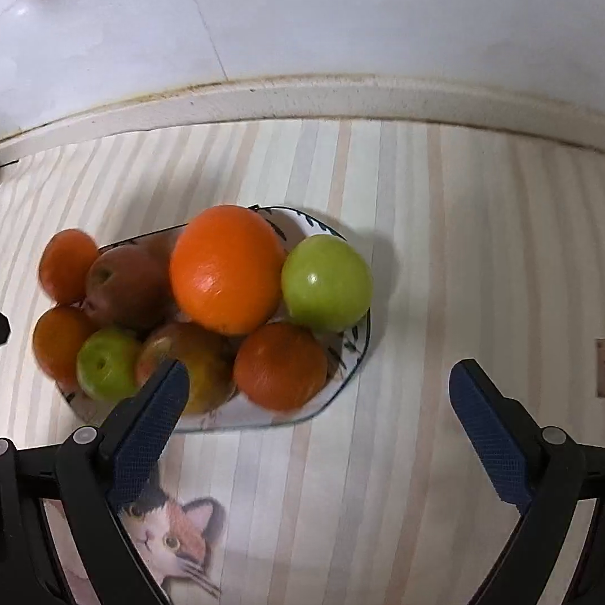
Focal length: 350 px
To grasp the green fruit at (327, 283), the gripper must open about 5cm.
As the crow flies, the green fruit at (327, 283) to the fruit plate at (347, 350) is 6cm.
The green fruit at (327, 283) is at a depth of 19cm.
